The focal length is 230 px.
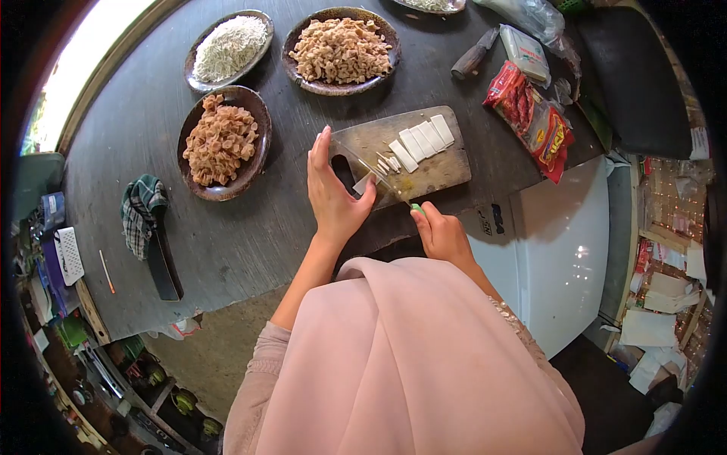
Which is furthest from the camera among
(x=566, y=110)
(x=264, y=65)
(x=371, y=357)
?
(x=566, y=110)

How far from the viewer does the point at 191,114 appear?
272mm

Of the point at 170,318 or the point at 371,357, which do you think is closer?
the point at 371,357

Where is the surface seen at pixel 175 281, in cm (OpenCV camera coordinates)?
(-39.8, 9.4, 35.5)

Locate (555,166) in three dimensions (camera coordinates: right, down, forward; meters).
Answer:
(0.412, -0.154, 0.364)

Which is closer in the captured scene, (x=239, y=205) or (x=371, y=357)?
(x=371, y=357)

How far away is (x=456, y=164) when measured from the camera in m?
0.345

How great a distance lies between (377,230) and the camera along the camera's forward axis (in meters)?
0.372

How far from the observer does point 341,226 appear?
0.320 metres

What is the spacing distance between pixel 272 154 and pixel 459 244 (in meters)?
0.313

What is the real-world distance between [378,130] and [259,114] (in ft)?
0.611

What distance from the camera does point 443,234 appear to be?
30.6 cm

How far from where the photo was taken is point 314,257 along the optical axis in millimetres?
335

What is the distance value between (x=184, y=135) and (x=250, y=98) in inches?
5.48

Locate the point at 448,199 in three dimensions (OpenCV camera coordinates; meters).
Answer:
(0.144, -0.065, 0.387)

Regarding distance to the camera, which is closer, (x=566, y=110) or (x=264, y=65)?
(x=264, y=65)

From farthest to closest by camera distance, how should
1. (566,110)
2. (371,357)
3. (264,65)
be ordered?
(566,110) → (264,65) → (371,357)

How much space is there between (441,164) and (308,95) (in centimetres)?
23.9

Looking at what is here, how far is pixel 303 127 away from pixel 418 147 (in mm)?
181

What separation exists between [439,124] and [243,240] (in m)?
0.376

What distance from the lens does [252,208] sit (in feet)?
1.145

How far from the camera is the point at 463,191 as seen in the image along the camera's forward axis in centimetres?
38.2

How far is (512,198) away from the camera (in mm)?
517
